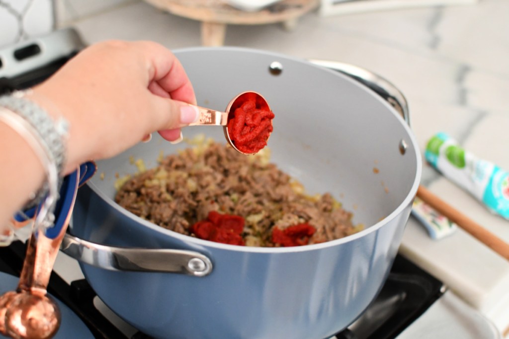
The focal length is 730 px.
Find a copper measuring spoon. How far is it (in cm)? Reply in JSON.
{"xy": [227, 115], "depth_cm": 55.5}
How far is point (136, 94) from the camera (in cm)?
44.2
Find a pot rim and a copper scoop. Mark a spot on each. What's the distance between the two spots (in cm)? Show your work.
Pot rim: pixel (282, 249), depth ≈ 48.4 cm
Copper scoop: pixel (230, 115), depth ≈ 56.0 cm
Difference across the image ≈ 10.1 cm
Depth difference = 56.0 - 48.4 = 7.6 cm
Total distance = √(difference across the image² + depth difference²) = √(10.1² + 7.6²) = 12.6 cm
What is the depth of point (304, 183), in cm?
78.6
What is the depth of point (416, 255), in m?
0.668
